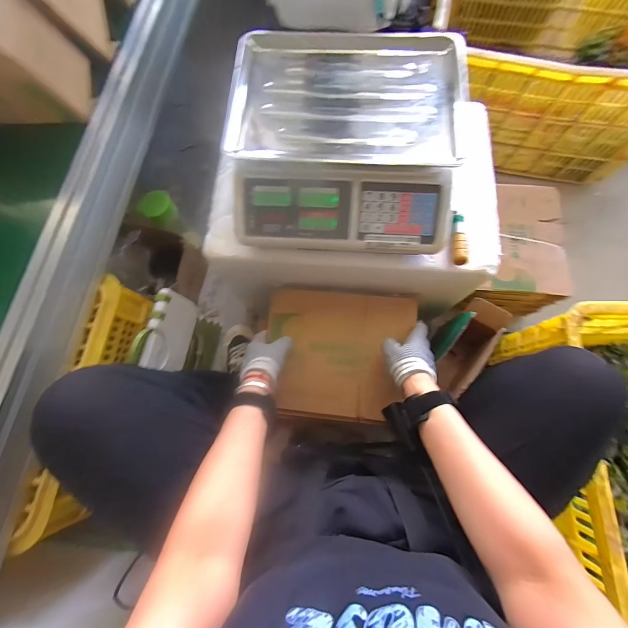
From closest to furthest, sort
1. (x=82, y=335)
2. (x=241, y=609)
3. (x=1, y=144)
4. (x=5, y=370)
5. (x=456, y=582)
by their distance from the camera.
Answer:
1. (x=241, y=609)
2. (x=456, y=582)
3. (x=5, y=370)
4. (x=82, y=335)
5. (x=1, y=144)

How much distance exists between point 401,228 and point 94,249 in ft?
1.609

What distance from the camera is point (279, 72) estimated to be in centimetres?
45.1

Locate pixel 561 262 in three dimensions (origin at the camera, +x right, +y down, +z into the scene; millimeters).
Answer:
(583, -120, 697)

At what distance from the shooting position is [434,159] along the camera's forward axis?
1.323 ft

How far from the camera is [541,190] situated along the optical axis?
27.15 inches

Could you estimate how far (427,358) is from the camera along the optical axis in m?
0.446

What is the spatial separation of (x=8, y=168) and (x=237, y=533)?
3.122ft

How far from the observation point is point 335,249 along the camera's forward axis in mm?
475

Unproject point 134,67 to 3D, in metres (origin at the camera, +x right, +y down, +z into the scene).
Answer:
(-0.324, -0.444, 0.534)

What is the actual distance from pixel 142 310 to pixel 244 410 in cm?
33.3

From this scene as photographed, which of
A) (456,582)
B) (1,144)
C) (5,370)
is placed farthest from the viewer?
(1,144)

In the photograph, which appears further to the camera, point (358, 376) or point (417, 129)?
point (358, 376)

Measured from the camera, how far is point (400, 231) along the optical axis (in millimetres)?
451

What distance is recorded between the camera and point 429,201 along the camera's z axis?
0.440 m

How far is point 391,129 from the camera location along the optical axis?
0.430 metres

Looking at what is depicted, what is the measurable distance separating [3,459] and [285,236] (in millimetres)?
472

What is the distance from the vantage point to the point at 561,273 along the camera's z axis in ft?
2.319

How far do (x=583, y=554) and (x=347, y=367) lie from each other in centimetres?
43.6

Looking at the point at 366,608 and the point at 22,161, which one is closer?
the point at 366,608

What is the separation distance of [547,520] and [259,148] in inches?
21.16

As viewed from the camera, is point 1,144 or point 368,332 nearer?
point 368,332

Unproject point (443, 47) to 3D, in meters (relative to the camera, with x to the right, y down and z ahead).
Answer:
(0.200, -0.411, 0.456)
